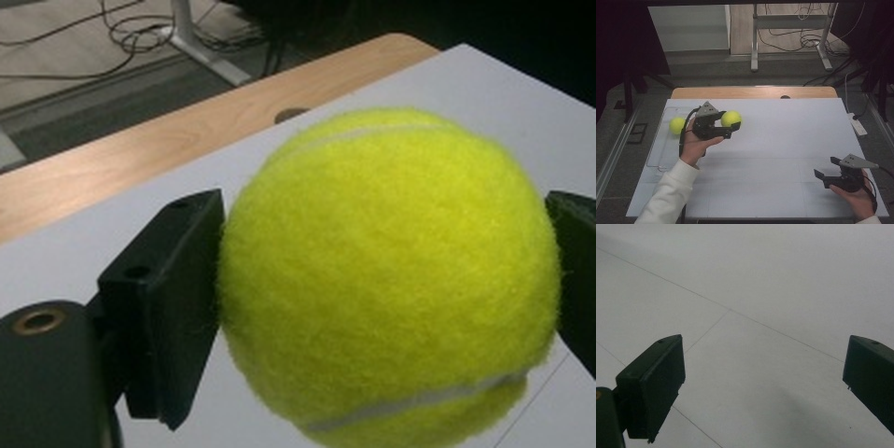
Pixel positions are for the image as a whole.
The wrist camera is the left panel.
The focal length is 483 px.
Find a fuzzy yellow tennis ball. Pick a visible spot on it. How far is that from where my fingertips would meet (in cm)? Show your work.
Where the fingertips would meet: pixel (372, 244), depth ≈ 10.8 cm
Fuzzy yellow tennis ball: pixel (391, 275), depth ≈ 7.9 cm
Forward = object depth - fingertip depth = 7.9 - 10.8 = -2.9 cm
Right of the fingertips ≈ 0.2 cm
Down from the fingertips ≈ 0.6 cm
Total distance = sqrt(forward^2 + right^2 + down^2) = sqrt((-2.9)^2 + 0.2^2 + 0.6^2) = 3.0 cm
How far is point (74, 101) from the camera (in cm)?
162.4
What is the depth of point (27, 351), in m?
0.066
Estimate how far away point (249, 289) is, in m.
0.090
